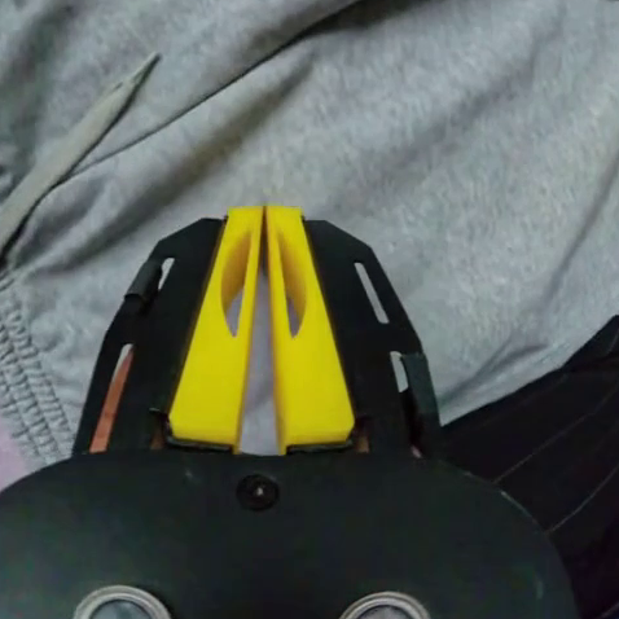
[INFO] camera-to-spot at (466, 128) distance: 173 millimetres
[INFO] viewer distance to the spot at (140, 92): 138 millimetres
[INFO] the spot at (460, 128) depth value: 172 millimetres
